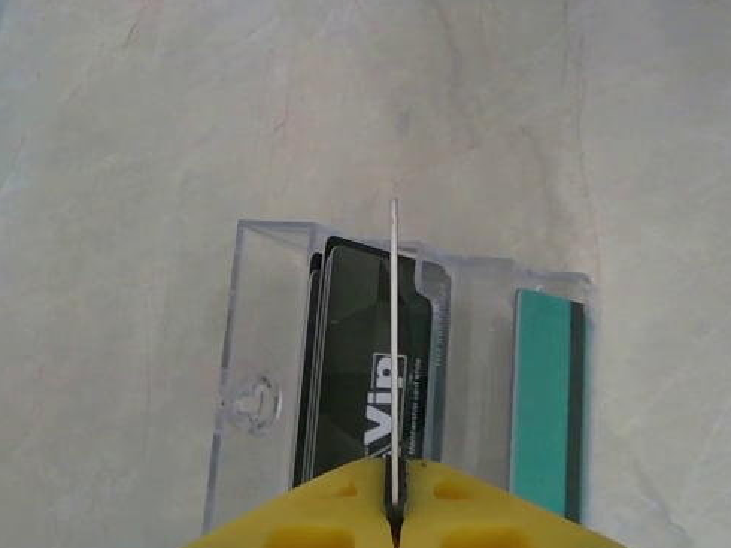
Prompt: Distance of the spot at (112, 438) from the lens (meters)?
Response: About 0.279 meters

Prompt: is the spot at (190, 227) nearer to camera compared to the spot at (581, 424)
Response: No

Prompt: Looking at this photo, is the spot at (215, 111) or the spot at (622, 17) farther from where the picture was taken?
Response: The spot at (215, 111)

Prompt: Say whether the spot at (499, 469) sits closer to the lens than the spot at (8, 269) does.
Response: Yes

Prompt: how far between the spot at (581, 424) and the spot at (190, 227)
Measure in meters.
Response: About 0.195 meters

